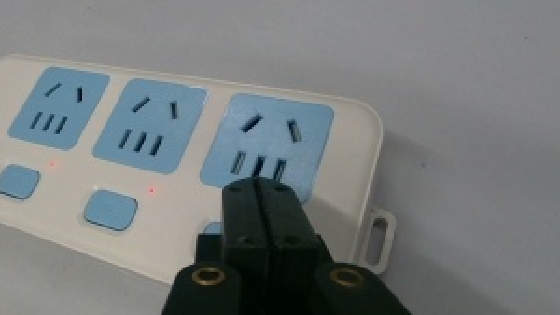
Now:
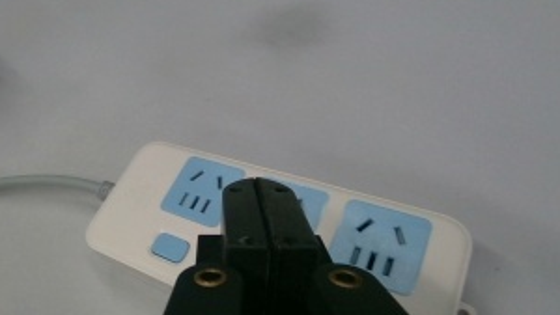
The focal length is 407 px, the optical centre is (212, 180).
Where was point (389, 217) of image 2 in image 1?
[281, 109]
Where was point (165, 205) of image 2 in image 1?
[13, 131]
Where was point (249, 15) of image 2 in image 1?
out of view
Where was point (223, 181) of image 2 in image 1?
[84, 92]
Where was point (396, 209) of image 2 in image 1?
[291, 99]
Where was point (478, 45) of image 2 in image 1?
out of view
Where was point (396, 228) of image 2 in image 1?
[290, 122]
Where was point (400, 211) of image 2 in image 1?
[295, 100]
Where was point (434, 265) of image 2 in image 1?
[335, 162]
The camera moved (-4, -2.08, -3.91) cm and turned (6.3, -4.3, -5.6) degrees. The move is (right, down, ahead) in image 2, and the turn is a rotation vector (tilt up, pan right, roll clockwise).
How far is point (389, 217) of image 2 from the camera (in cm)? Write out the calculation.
Same point in image 1: (281, 109)
Lens distortion: small
Corrected for the turn = (281, 109) rotated by (-6.3, 4.3, 5.6) degrees = (316, 162)
Disparity in x = 316 − 389 = -73 px
Pixels from centre = 316 − 212 = 104 px
Depth = (focal length × move right − pixels from centre × move ahead) / disparity = (407 × (-4) − 104 × (-3.91)) / (-73) = (-1628 − (-406.64)) / (-73) = -1221.36 / (-73) = 16.7 cm
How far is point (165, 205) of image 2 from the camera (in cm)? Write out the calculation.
Same point in image 1: (13, 131)
Lens distortion: small
Corrected for the turn = (13, 131) rotated by (-6.3, 4.3, 5.6) degrees = (54, 160)
Disparity in x = 54 − 165 = -111 px
Pixels from centre = 54 − 212 = -158 px
Depth = (focal length × move right − pixels from centre × move ahead) / disparity = (407 × (-4) − (-158) × (-3.91)) / (-111) = (-1628 − 617.78) / (-111) = -2245.78 / (-111) = 20.2 cm
